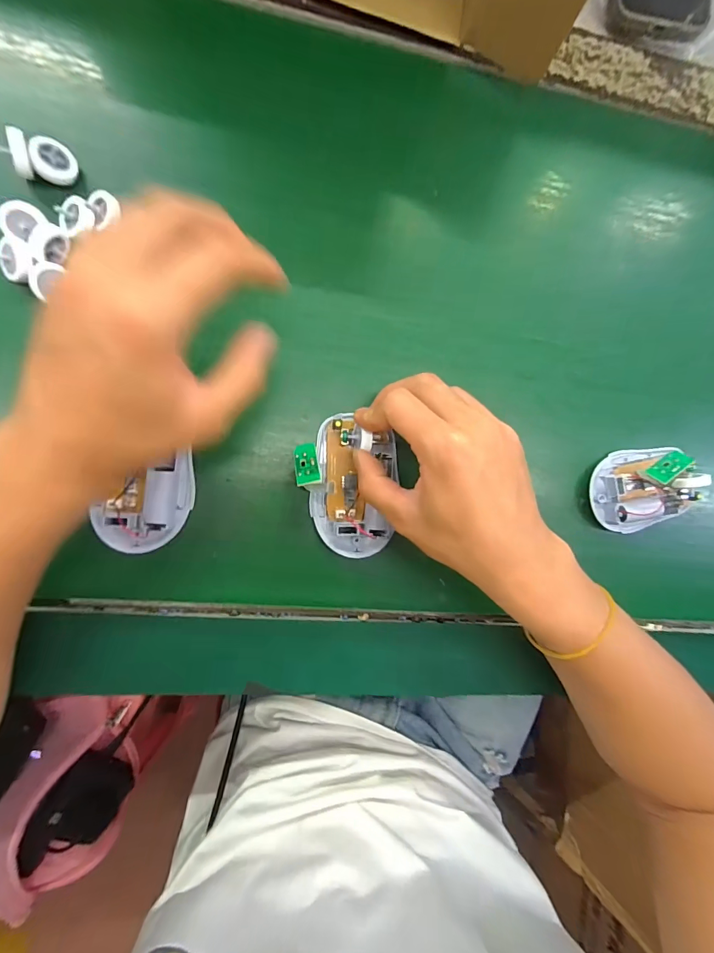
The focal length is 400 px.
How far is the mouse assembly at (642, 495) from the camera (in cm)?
29.3
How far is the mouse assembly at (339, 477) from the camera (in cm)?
26.1
